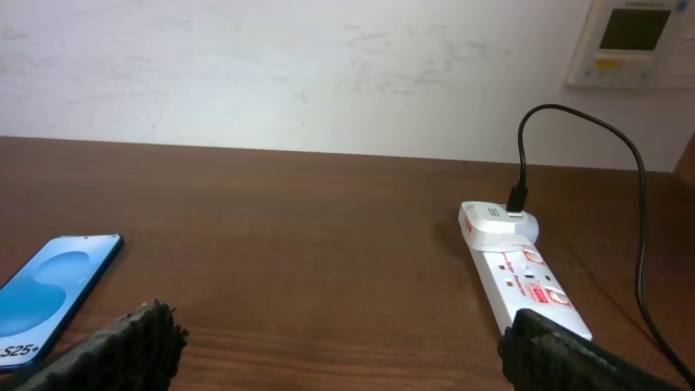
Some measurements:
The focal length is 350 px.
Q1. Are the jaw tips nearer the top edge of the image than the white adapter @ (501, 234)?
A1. No.

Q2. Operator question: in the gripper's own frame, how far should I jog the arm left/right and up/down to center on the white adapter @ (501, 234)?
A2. Right: 0.152 m, down: 0.107 m.

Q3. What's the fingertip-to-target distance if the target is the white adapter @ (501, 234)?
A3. Roughly 0.293 m.

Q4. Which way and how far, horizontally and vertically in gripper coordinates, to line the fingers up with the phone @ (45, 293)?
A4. Left: 0.263 m, down: 0.135 m.

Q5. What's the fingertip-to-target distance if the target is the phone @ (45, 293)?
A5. Roughly 0.340 m.

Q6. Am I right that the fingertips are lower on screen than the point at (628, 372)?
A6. No.

